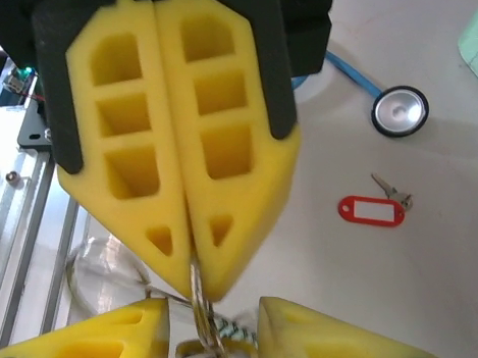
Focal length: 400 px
Prompt: Should the operator aim the camera further right or left to push the red tag @ (383, 212) out of the frame sooner?
Response: left

Prompt: Suppose the wrist-camera picture is spun 180 degrees. Of the round metal disc @ (401, 110) or the red tag @ (383, 212), which ends up closer to the image's top?
Response: the red tag

Prompt: Would the round metal disc @ (401, 110) be right of centre in a horizontally flipped copy of this image?
Response: no

Prompt: With scissors working up from the picture's bottom, which of the red tag @ (383, 212) or the round metal disc @ (401, 110) do they reach first?
Response: the red tag

